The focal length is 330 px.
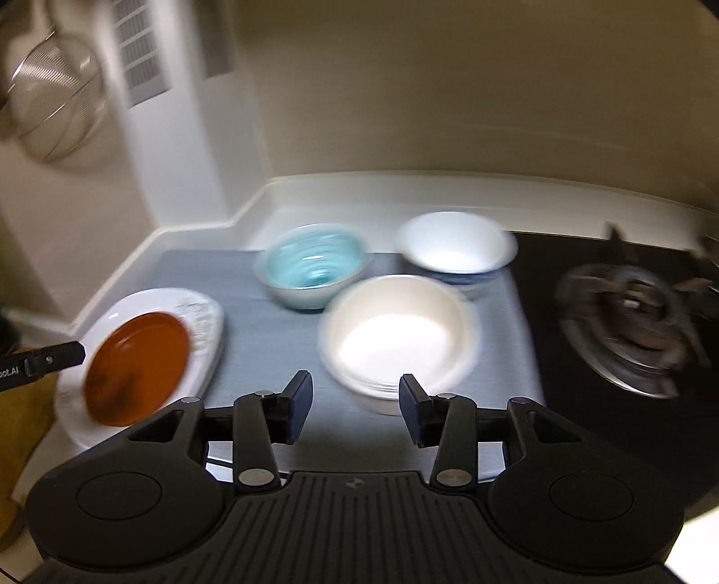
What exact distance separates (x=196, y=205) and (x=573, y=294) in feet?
1.648

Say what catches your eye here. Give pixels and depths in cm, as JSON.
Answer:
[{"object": "orange plate", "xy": [136, 368], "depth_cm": 29.4}, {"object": "grey mat", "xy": [252, 324], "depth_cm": 35.0}, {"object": "teal bowl", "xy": [312, 265], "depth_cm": 39.6}]

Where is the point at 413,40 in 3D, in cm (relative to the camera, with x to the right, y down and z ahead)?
(7.7, -36.5, 35.9)

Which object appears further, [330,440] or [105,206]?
[105,206]

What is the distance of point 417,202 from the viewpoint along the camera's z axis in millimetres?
513

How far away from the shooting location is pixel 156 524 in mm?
38

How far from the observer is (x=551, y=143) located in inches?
16.30

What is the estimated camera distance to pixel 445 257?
372 millimetres

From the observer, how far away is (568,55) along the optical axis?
31.4 centimetres

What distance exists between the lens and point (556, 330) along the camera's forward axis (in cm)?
29.3

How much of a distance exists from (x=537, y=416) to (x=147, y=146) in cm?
52.4

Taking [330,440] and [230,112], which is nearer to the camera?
[330,440]

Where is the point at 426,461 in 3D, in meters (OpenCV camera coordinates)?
(0.049, 0.113, 0.218)

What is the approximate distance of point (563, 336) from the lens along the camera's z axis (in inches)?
11.26

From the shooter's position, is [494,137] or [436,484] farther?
[494,137]

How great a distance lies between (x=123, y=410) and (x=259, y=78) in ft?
1.605

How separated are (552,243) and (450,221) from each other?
168 millimetres

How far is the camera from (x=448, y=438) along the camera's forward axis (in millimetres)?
72
